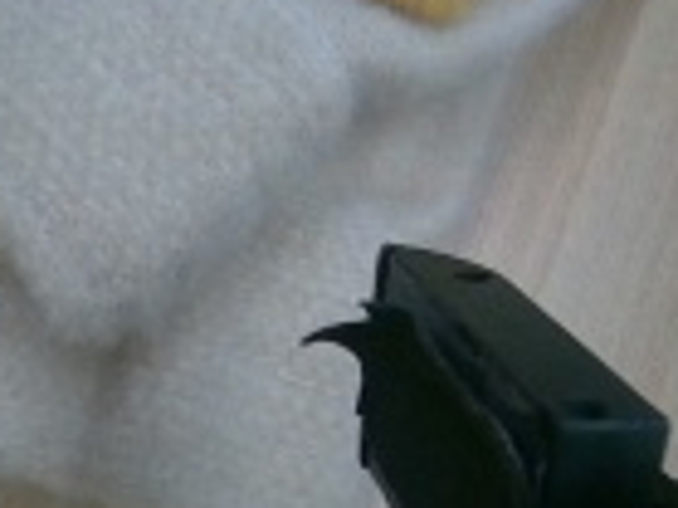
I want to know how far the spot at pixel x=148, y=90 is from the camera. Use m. Approx. 0.155 m
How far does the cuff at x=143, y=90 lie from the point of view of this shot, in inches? Approx. 6.1 in
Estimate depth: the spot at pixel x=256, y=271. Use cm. Approx. 16.4 cm
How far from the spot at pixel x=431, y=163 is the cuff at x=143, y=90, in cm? Approx. 5.5 cm
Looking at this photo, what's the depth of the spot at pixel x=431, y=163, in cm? Approx. 18.8 cm
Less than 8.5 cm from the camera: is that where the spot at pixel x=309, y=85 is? No
